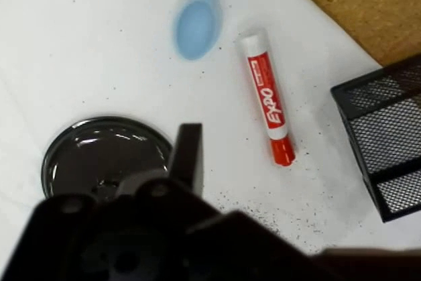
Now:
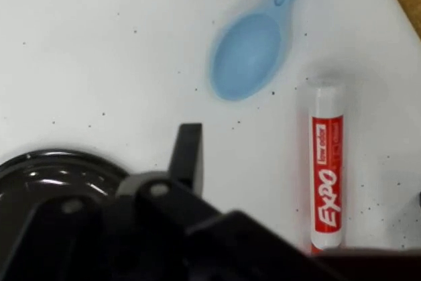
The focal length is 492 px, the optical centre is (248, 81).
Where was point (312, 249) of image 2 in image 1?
[271, 143]
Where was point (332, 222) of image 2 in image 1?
[278, 120]
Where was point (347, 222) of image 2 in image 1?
[289, 118]
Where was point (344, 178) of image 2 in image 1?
[278, 91]
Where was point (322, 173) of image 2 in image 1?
[262, 91]
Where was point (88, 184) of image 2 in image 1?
[116, 134]
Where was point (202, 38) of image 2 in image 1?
[164, 24]
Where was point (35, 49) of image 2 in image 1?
[58, 57]
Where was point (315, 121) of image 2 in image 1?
[249, 59]
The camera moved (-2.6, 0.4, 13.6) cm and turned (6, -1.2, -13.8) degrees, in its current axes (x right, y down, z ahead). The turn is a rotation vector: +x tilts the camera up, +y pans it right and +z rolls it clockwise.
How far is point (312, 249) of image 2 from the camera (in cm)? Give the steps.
Match in image 1: (271, 143)
Lens distortion: small
With the camera's turn undone = (271, 143) rotated by (-6, 1.2, 13.8) degrees = (260, 201)
Disparity in x = 260 − 312 = -52 px
Pixels from centre = 260 − 248 = 12 px
Depth = (focal length × move right − pixels from centre × move ahead) / disparity = (492 × (-2.6) − 12 × 13.6) / (-52) = (-1279.2 − 163.2) / (-52) = -1442.4 / (-52) = 27.7 cm
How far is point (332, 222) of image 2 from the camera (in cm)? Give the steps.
Match in image 1: (278, 120)
Lens distortion: small
With the camera's turn undone = (278, 120) rotated by (-6, 1.2, 13.8) degrees = (272, 179)
Disparity in x = 272 − 332 = -60 px
Pixels from centre = 272 − 248 = 24 px
Depth = (focal length × move right − pixels from centre × move ahead) / disparity = (492 × (-2.6) − 24 × 13.6) / (-60) = (-1279.2 − 326.4) / (-60) = -1605.6 / (-60) = 26.8 cm
